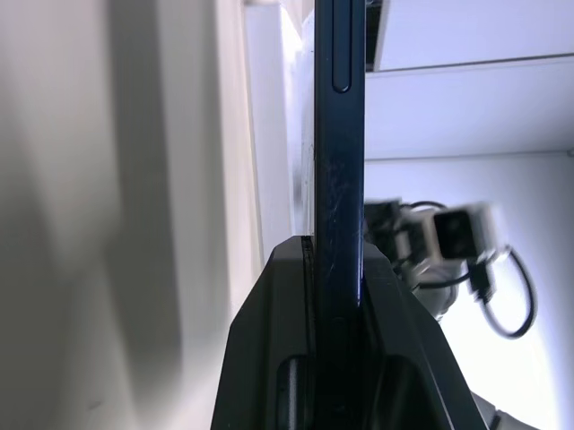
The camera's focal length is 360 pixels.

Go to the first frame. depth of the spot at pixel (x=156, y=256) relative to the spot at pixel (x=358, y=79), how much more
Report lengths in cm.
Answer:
5.4 centimetres.
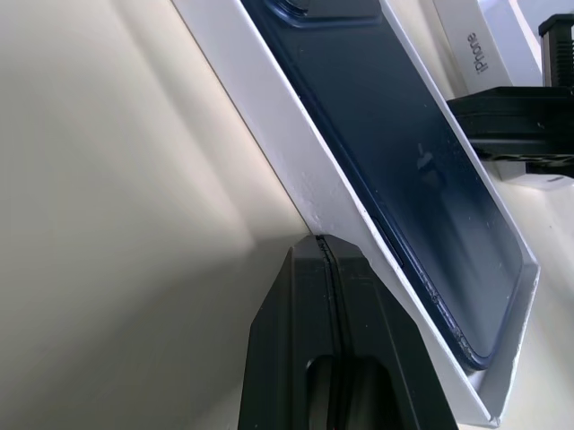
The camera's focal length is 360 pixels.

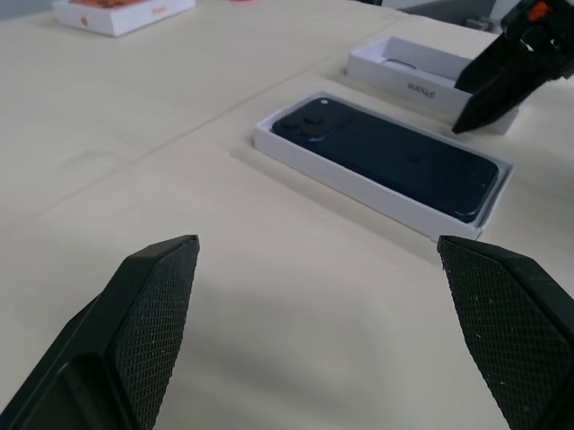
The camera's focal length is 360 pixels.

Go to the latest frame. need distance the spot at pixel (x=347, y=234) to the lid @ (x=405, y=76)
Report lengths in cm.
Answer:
22.4 centimetres.
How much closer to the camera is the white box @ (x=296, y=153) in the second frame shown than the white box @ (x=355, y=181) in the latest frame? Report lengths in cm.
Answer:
14.4 centimetres.
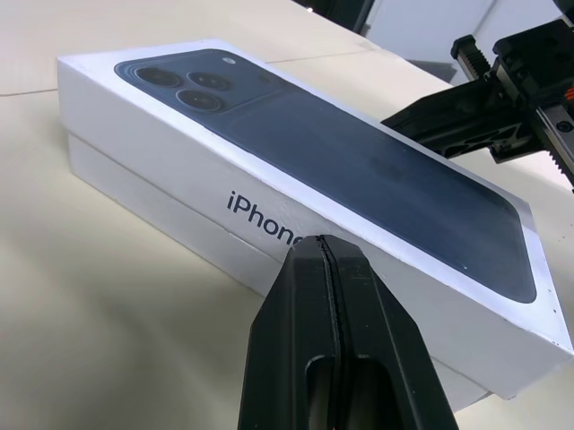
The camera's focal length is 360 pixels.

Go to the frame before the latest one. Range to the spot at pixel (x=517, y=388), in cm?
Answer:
6.7 centimetres.
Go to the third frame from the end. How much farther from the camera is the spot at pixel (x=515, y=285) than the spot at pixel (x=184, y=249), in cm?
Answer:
6.6 centimetres.
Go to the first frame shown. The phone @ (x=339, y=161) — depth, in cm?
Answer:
6.6 centimetres.
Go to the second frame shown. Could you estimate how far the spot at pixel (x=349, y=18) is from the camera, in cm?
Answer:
12.6 centimetres.
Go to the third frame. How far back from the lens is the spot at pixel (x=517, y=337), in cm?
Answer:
6.7 centimetres.
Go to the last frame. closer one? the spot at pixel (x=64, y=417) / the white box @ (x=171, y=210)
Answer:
The spot at pixel (x=64, y=417).
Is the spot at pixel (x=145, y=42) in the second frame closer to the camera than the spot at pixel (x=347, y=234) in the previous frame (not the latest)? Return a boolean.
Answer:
True
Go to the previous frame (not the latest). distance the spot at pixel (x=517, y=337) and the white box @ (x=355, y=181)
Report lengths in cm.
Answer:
17.9 centimetres.
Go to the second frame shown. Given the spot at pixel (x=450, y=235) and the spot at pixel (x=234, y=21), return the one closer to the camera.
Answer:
The spot at pixel (x=234, y=21).
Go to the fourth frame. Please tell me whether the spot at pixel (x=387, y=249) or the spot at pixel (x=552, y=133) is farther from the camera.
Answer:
The spot at pixel (x=552, y=133).
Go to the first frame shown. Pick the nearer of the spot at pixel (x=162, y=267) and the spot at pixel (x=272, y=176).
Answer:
The spot at pixel (x=162, y=267).
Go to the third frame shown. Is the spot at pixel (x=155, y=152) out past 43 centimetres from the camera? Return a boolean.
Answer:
False
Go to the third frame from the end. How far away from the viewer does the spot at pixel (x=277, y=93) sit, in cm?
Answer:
9.2 centimetres.
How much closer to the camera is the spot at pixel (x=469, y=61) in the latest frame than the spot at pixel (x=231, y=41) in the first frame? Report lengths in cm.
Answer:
3.9 centimetres.
